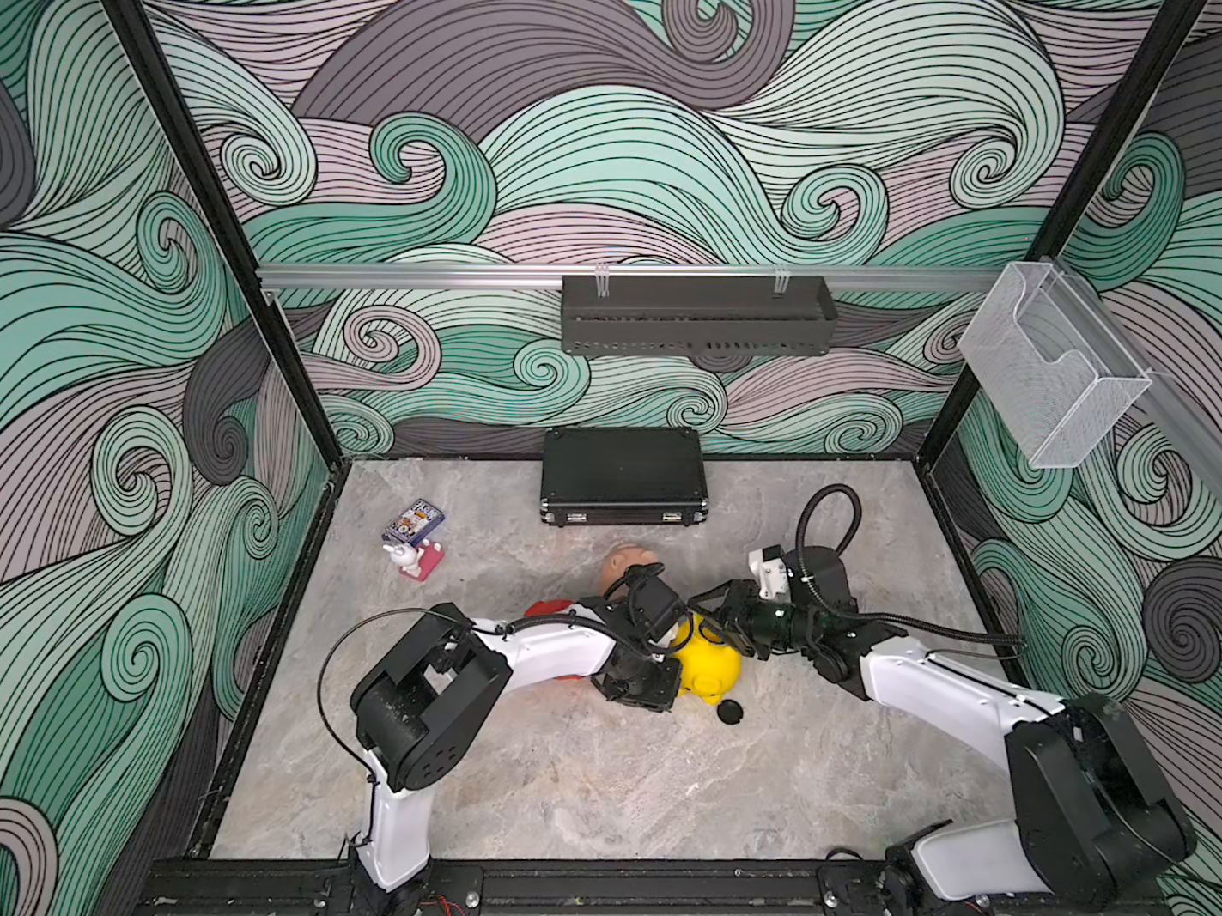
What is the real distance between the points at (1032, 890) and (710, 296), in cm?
81.7
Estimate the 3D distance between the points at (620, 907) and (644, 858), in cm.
6.1
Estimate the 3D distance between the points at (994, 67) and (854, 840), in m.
0.983
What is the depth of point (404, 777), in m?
0.483
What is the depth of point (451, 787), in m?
0.839
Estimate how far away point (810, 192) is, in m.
0.892
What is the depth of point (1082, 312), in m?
0.837
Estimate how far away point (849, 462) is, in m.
1.252
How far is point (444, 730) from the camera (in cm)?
48.5
